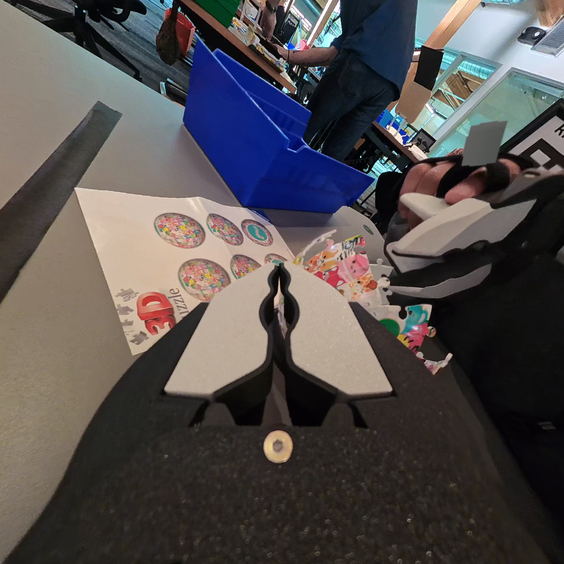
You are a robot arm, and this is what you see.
Operator: Distance of point (556, 539) from the lens?
Robot: Around 272 mm
Operator: If I'm looking through this camera, how far away is point (304, 398)?
Robot: Around 72 mm
Operator: I'm wondering how far point (229, 54) is from point (556, 539).
Robot: Around 1801 mm
Operator: Could you estimate how far point (161, 255) is from the camera?
Robot: Around 197 mm
Operator: Say which is nearer to the lens: point (61, 353) or point (229, 54).
Robot: Point (61, 353)
Operator: How far from the camera would you say point (261, 406) is?
Robot: Around 168 mm
Operator: the depth at point (475, 257)?
Robot: Around 169 mm
